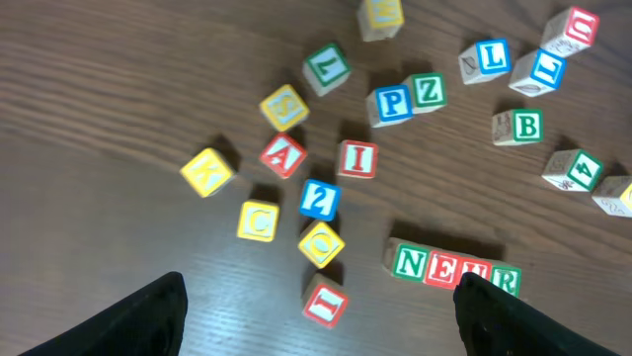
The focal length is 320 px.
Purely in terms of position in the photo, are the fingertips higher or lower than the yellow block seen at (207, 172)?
In the photo, the fingertips appear lower than the yellow block seen at (207, 172).
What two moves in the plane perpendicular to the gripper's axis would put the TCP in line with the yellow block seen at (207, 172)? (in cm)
Shift 8.9 cm left and 3.9 cm down.
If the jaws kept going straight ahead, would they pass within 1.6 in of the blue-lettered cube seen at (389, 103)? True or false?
false
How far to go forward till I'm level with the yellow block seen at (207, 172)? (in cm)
I'd say 16.6 cm.
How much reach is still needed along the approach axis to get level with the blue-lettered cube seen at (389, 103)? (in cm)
About 20.8 cm.
